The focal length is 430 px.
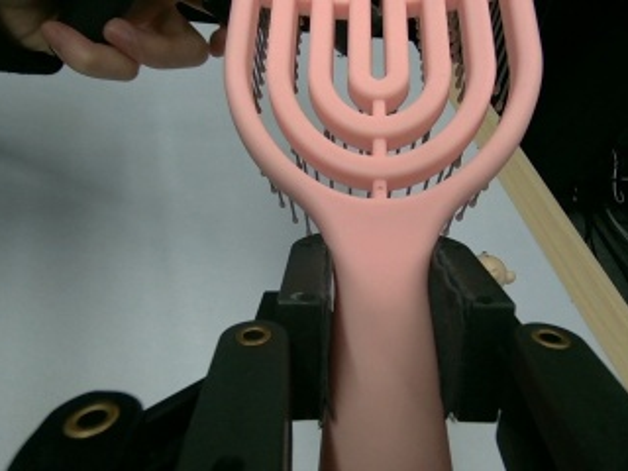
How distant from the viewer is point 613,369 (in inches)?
14.84

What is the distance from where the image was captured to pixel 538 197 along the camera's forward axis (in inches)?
19.92

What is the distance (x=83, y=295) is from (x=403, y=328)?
27.9 cm

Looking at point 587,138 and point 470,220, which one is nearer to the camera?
point 470,220

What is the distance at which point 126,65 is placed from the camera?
0.20 m

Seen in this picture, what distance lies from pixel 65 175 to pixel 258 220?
153 mm

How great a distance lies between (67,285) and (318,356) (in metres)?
0.28

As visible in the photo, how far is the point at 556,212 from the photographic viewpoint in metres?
0.50

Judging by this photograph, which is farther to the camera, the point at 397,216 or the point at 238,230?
the point at 238,230

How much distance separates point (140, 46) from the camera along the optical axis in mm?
197

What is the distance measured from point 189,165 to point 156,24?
0.18m

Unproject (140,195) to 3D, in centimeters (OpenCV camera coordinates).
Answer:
(-13.8, -3.2, 34.7)

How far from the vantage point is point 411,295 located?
7.6cm

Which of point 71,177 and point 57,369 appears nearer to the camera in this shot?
point 57,369

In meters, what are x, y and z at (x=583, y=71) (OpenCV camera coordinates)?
(0.784, -0.476, 1.195)

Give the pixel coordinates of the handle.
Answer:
[379,324]

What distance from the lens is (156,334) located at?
29.0 centimetres

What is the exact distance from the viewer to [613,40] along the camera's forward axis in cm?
111.8
